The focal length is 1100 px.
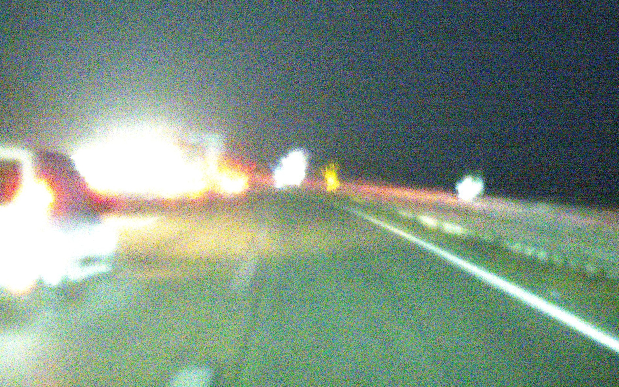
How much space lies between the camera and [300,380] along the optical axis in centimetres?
812

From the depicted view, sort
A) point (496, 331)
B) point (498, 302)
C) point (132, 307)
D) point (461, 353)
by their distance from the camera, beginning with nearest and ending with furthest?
point (461, 353) < point (496, 331) < point (132, 307) < point (498, 302)

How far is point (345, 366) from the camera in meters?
8.67

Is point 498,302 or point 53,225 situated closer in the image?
point 53,225

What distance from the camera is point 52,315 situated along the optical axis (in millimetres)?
10097

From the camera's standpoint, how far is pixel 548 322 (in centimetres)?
1154

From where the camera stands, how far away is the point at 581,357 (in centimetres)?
918

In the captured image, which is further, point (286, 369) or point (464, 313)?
point (464, 313)

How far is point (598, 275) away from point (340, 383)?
7666 millimetres

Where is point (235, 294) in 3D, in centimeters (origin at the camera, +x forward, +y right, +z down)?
(1358, -88, 128)

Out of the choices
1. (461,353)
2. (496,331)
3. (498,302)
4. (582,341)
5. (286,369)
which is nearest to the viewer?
(286,369)

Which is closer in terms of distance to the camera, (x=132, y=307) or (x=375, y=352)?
(x=375, y=352)

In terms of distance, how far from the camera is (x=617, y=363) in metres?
9.22

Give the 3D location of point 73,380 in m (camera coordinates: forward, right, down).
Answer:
(7.88, -1.67, 1.35)

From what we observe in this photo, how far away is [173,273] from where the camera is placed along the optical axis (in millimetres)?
16253

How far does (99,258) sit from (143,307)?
1243 millimetres

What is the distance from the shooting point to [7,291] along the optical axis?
986 centimetres

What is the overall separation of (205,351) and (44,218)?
2.55 meters

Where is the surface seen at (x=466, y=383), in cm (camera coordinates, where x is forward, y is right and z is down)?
(809, 116, 141)

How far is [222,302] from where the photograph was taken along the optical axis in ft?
41.6

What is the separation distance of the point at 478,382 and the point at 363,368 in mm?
973

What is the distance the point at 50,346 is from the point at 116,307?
255 cm

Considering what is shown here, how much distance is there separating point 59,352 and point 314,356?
2149 mm
